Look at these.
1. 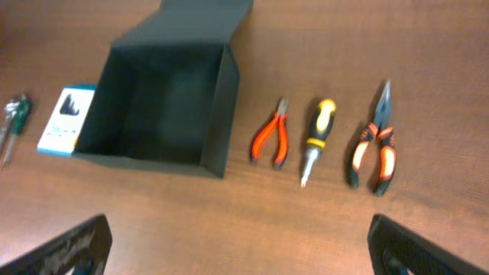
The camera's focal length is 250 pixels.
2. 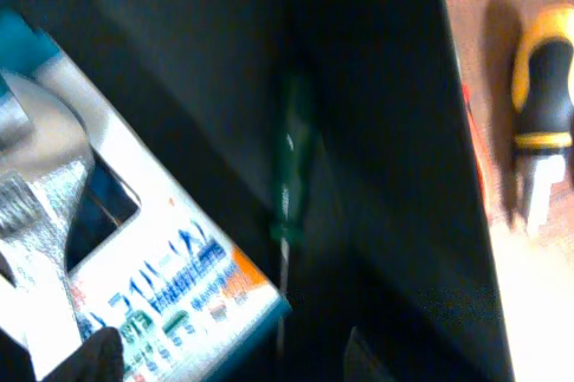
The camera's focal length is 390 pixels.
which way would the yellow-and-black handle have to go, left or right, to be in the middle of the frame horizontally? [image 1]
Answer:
Left.
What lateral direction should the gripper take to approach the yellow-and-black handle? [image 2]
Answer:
Right.
